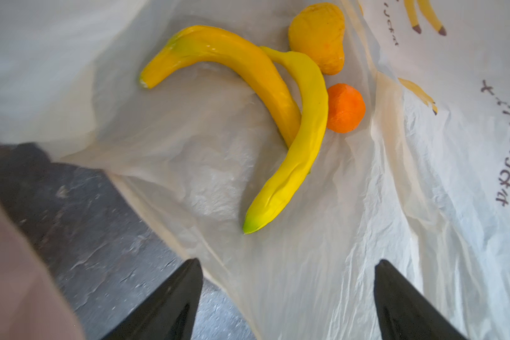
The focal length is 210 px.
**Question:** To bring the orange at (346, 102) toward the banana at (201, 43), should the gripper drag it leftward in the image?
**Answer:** yes

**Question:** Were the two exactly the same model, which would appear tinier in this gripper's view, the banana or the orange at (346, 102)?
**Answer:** the orange

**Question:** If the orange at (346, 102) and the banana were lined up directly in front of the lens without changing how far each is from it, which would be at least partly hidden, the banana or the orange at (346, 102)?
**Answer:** the orange

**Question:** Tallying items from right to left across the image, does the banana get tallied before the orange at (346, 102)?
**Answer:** no

